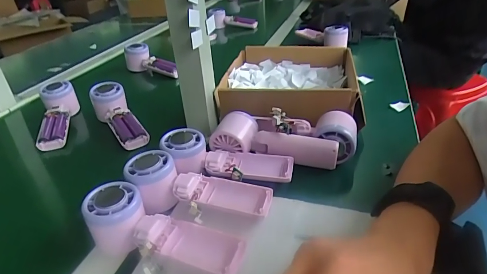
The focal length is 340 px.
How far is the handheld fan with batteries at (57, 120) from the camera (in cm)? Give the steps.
Endpoints: (61, 81), (55, 150)
True span ≈ 12.1 cm
Apparent span = √((61 - 55)² + (150 - 81)²) = 69 px
Depth = focal length · true span / apparent span = 340 · 12.1 / 69 = 59.6 cm
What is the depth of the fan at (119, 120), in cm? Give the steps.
Endpoints: (99, 83), (136, 149)
True span ≈ 12.9 cm
Apparent span = √((136 - 99)² + (149 - 83)²) = 76 px
Depth = focal length · true span / apparent span = 340 · 12.9 / 76 = 57.7 cm
